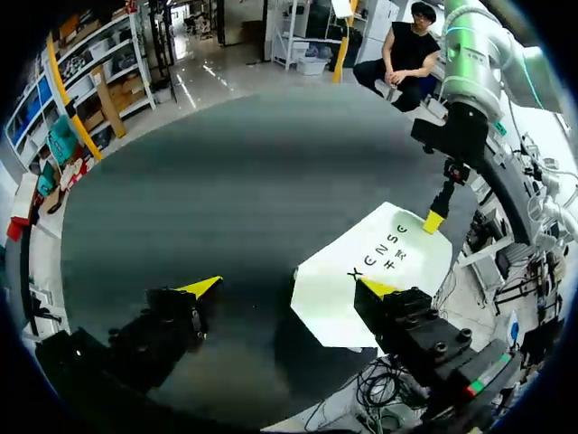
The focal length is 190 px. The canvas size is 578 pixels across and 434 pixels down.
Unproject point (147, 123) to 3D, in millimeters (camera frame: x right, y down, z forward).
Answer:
(-1577, -983, 1495)

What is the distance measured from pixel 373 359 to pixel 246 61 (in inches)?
152.34

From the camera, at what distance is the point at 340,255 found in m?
0.237

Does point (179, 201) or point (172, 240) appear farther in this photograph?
point (179, 201)

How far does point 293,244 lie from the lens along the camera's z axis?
0.286 metres

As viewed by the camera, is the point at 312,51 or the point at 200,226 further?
the point at 312,51

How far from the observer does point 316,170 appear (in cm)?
36.1

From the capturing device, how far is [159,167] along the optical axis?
1.088ft

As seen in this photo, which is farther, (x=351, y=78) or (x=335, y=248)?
(x=351, y=78)

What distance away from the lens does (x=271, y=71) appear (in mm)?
2307

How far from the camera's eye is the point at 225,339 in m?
0.206

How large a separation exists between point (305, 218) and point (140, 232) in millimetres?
296

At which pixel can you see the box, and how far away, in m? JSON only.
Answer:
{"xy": [375, 272], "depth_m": 0.205}

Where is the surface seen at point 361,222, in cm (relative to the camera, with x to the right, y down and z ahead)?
(10.7, 1.6, 27.5)

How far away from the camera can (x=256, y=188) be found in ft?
1.075

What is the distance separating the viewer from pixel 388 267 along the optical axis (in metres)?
0.207

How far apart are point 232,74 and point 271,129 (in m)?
2.687

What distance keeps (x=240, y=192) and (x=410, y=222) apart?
284 mm
